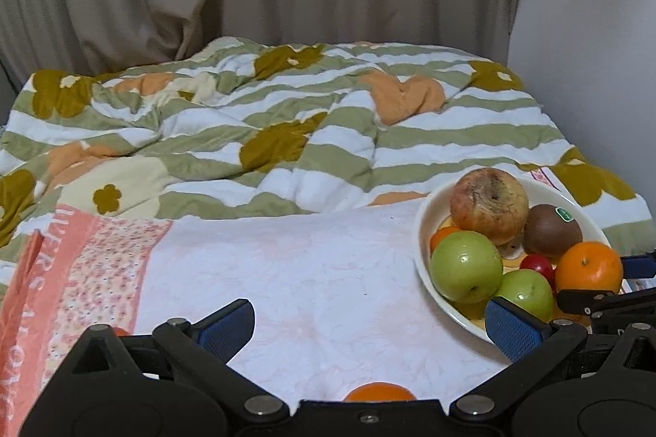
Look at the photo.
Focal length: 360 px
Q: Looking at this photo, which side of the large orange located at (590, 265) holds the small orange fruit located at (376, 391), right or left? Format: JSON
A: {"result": "left"}
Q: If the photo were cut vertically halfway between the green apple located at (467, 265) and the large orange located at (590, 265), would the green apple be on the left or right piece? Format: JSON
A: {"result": "left"}
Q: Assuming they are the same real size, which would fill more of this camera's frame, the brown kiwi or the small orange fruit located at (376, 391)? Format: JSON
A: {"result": "the small orange fruit"}
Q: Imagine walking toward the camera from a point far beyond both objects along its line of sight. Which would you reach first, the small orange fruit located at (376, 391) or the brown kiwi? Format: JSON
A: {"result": "the brown kiwi"}
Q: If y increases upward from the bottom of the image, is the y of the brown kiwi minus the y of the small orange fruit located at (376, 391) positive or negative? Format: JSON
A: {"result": "positive"}
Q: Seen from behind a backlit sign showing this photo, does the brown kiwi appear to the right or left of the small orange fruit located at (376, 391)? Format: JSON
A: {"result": "left"}
